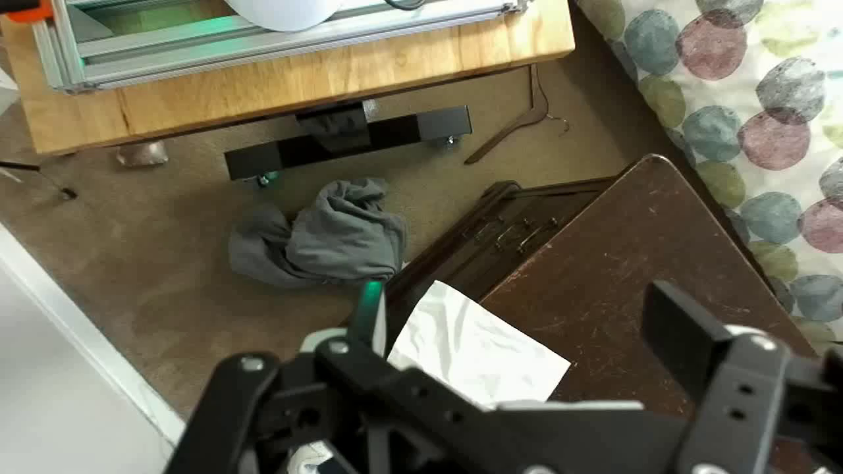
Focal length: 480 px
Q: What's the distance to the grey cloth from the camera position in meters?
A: roughly 1.21 m
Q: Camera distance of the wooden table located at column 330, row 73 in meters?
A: roughly 0.59 m
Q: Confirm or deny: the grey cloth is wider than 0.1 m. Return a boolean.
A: true
